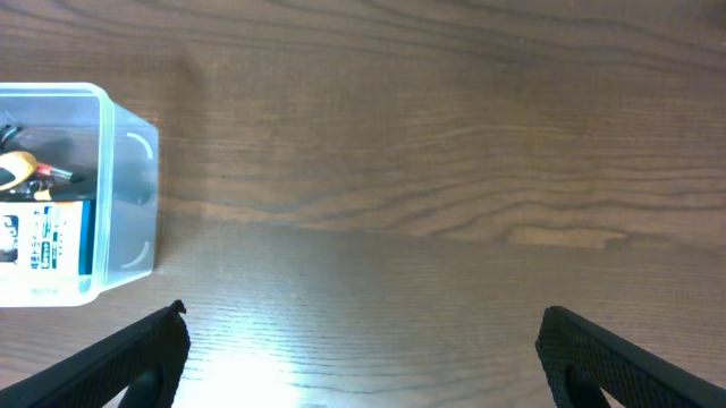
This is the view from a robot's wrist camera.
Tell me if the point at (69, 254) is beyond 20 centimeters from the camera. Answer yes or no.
Yes
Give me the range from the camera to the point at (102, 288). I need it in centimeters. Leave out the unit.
30.0
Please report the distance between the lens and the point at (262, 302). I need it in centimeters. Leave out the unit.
38.7
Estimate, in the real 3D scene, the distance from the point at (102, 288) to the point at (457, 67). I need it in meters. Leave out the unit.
0.397
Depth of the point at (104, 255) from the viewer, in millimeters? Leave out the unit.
299
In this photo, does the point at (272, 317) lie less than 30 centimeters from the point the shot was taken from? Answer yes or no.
No
